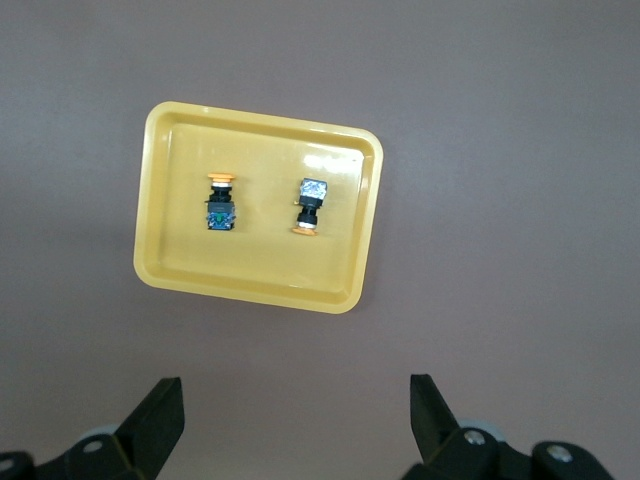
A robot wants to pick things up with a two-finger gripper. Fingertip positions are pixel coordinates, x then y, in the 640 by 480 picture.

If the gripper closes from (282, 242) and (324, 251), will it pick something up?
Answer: No

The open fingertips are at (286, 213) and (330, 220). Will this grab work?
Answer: Yes

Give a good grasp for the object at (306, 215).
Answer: [[292, 202], [327, 210]]

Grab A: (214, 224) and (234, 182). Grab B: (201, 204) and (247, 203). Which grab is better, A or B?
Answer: B

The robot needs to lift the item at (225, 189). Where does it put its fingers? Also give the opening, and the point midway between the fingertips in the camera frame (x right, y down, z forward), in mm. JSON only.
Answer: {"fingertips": [[205, 200], [243, 203]], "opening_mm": 56, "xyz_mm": [-142, -57, 561]}

